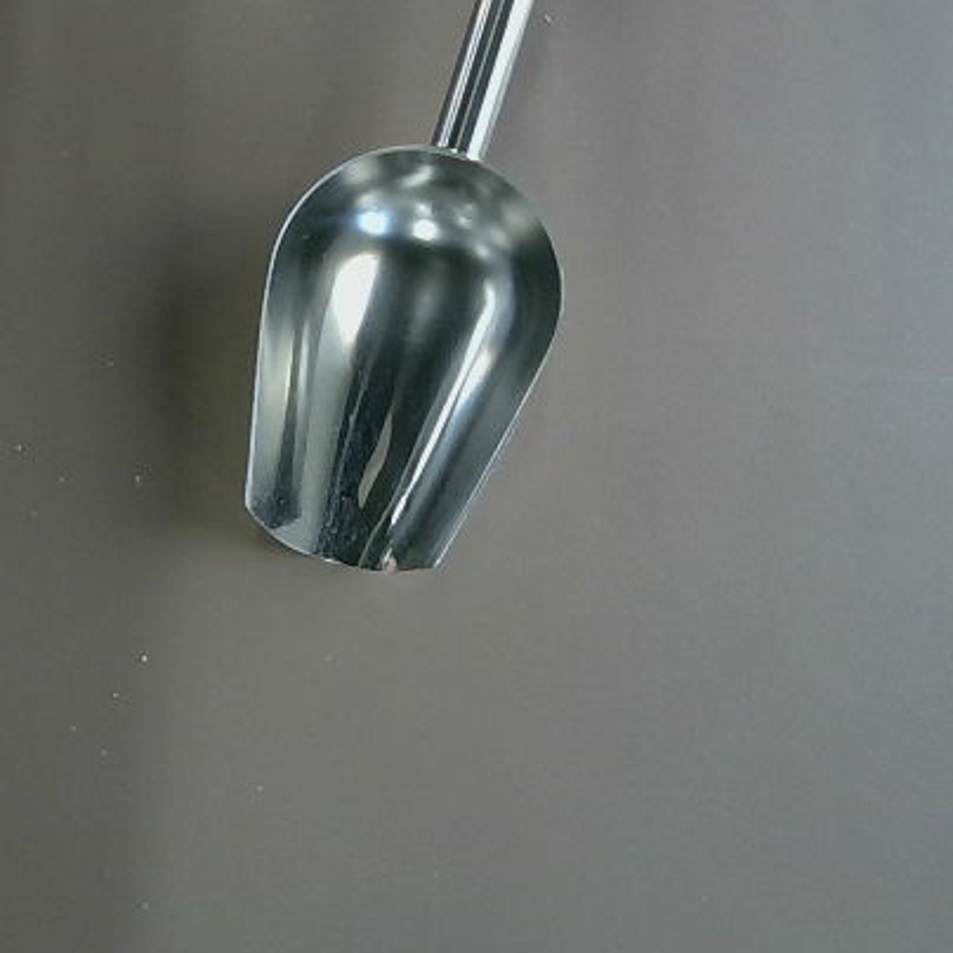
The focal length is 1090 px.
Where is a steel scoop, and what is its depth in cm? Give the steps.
Pixel: (409, 314)
Edges: (311, 191), (547, 238)
Size in pixels = √((547 - 311)² + (238 - 191)²) = 241 px
Physical size ≈ 7.8 cm
Distance from the camera = focal length · physical size / size in pixels = 1090 · 7.8 / 241 = 35.3 cm
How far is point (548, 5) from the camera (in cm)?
40.3
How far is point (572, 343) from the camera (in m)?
0.397
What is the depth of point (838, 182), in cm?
40.3
